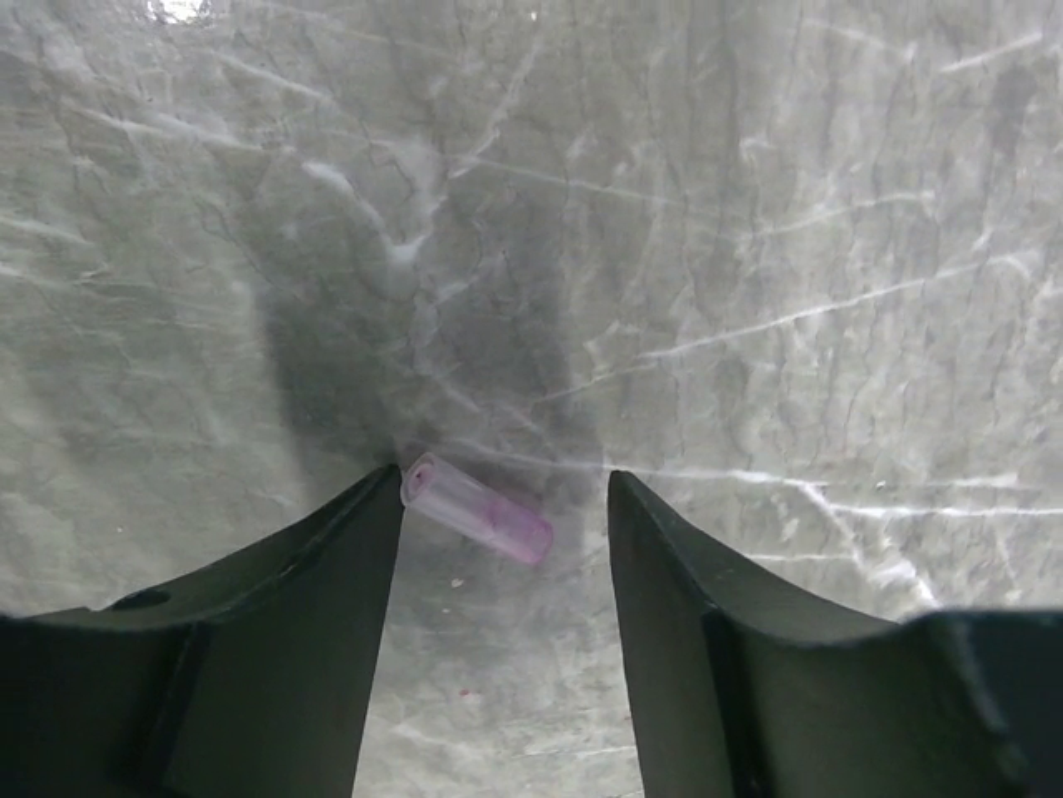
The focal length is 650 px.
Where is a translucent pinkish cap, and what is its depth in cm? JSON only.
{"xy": [440, 491], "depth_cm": 15.2}
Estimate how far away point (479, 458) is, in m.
0.153
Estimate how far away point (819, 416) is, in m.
0.168
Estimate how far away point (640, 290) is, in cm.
13.7
